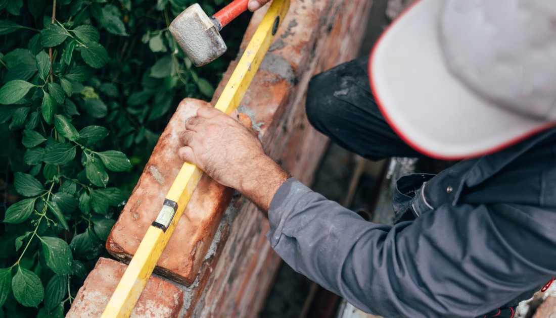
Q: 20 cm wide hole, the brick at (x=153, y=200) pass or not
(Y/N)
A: Y
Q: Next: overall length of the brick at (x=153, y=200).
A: 24.0 cm
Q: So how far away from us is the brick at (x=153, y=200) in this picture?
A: 69.1 cm
